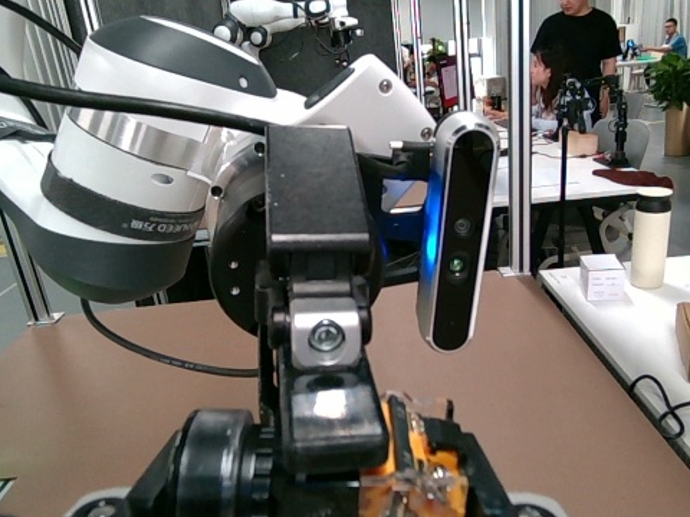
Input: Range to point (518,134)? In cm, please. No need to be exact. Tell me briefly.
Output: Roughly 118 cm from the viewpoint.
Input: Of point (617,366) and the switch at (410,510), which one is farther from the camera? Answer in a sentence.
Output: Point (617,366), it's more distant.
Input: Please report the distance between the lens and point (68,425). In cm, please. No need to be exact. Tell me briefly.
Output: 92 cm or so.
